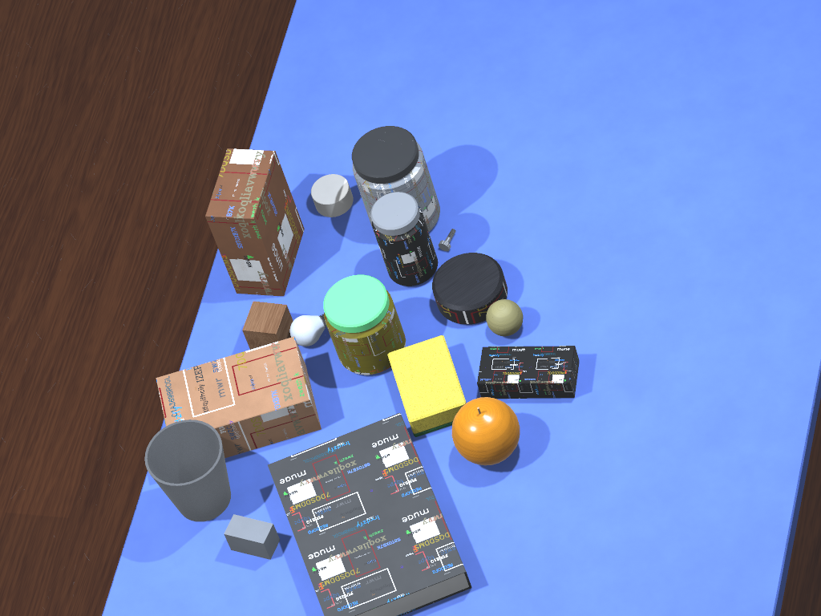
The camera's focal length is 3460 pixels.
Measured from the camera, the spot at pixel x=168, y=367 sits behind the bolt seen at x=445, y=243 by three feet.
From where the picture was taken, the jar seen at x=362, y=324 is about thirteen feet away.
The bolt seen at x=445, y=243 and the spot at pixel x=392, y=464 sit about one foot from each other.
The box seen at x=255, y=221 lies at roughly thirteen feet from the camera.
